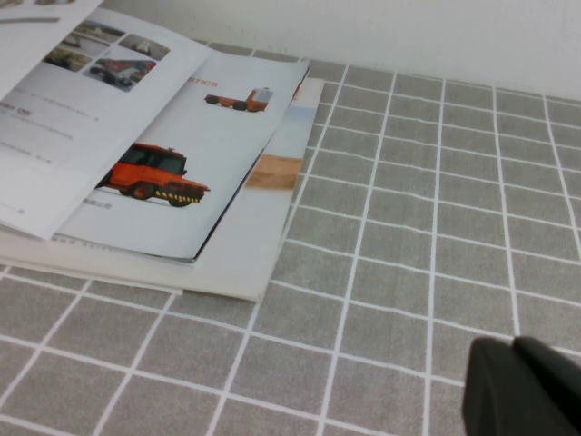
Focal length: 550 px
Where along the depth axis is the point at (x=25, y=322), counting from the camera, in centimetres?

29.0 centimetres

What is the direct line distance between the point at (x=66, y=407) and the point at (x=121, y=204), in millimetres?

144 millimetres

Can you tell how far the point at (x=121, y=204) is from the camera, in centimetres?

36.2 centimetres

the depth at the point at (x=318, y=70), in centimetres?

54.0 centimetres

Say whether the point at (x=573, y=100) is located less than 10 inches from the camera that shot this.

No

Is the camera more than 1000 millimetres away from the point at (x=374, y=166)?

No

